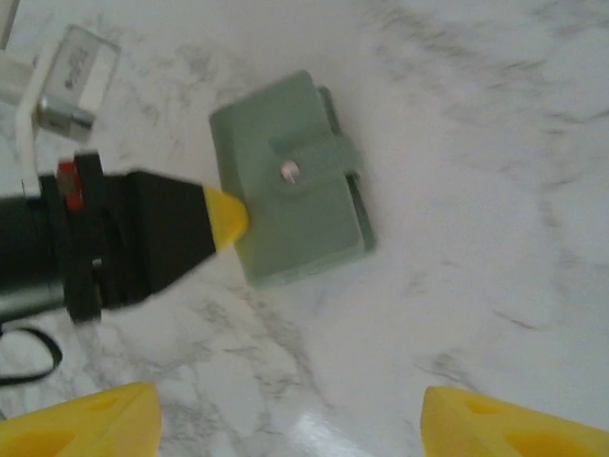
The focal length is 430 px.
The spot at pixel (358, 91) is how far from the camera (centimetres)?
24.7 centimetres.
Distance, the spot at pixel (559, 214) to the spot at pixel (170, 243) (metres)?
Estimated: 0.175 metres.
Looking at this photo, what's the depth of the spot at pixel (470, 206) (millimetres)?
Close to 210 millimetres.
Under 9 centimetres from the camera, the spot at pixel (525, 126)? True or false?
False
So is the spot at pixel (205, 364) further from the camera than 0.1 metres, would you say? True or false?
True
